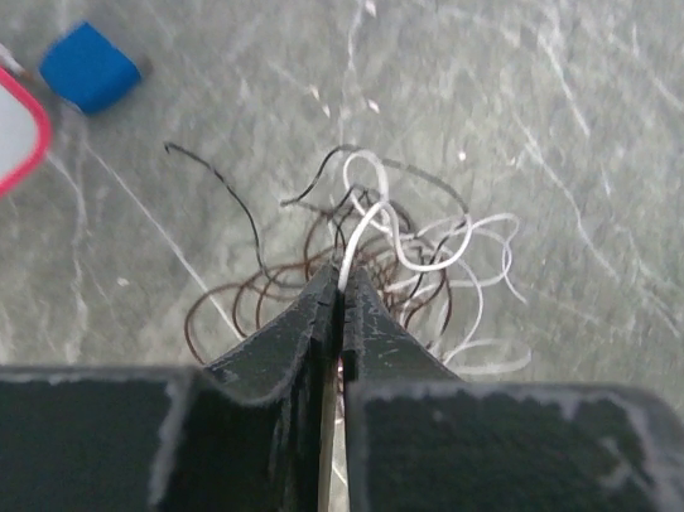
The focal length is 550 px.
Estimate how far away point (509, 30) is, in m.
0.40
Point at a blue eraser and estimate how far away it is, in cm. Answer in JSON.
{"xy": [91, 73], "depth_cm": 31.1}
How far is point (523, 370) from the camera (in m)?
0.34
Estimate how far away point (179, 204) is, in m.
0.32
